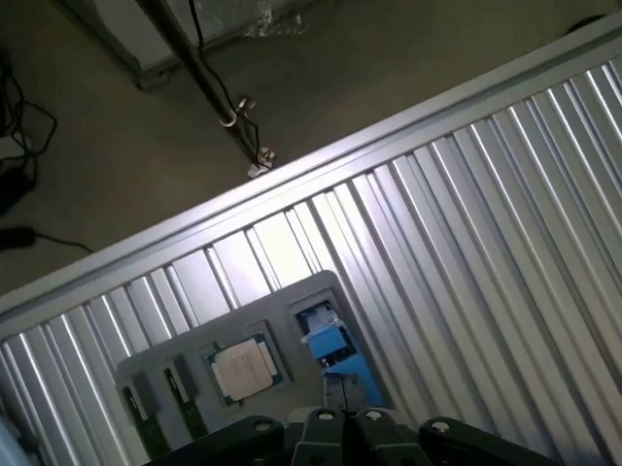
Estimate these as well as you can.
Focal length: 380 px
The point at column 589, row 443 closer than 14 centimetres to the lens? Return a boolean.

False

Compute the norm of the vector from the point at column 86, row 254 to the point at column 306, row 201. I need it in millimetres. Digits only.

1056

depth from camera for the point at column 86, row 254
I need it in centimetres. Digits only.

114.9

